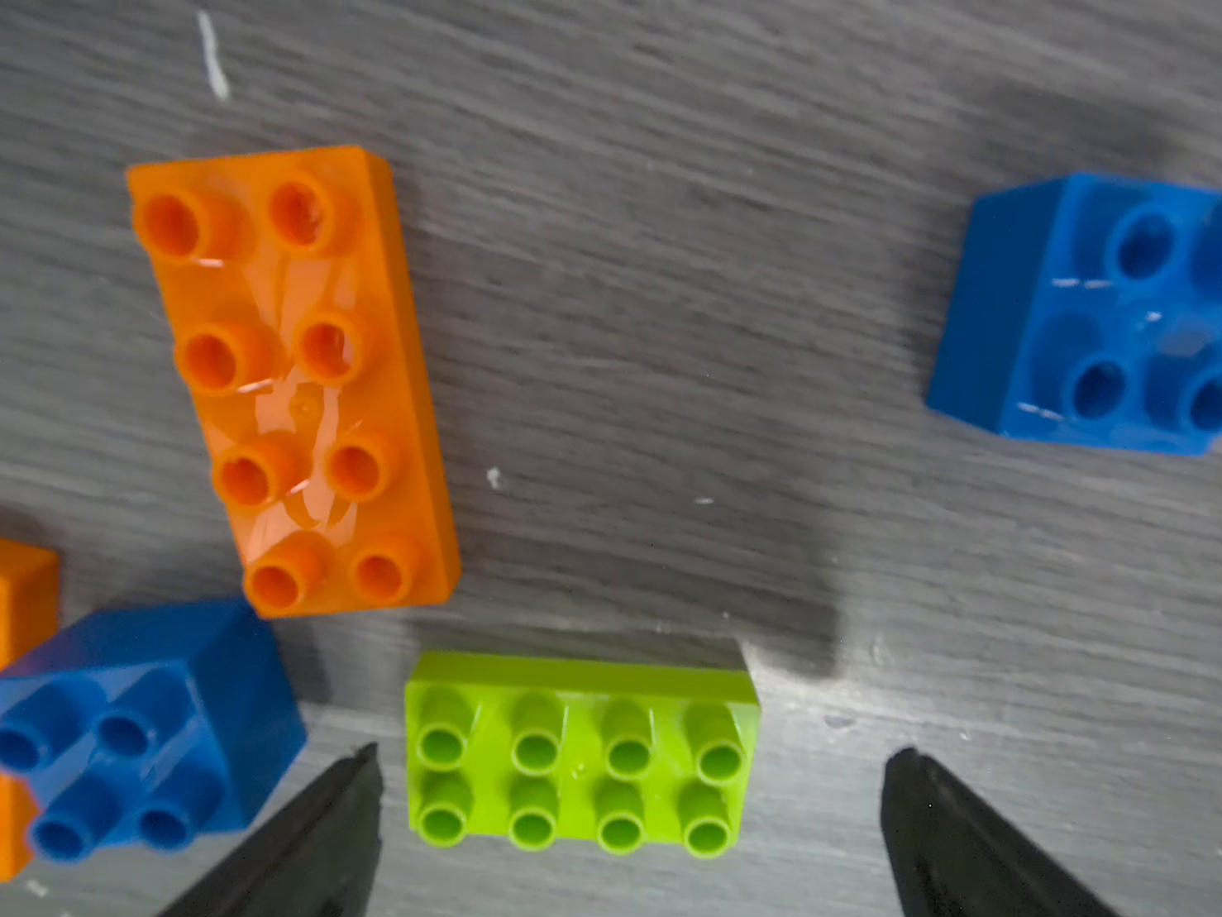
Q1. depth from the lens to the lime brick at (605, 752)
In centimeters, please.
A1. About 9.4 centimeters

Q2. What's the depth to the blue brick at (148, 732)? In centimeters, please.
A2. About 7.9 centimeters

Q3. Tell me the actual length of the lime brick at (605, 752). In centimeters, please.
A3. About 5.9 centimeters

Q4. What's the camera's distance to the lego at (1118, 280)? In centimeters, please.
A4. About 6.9 centimeters

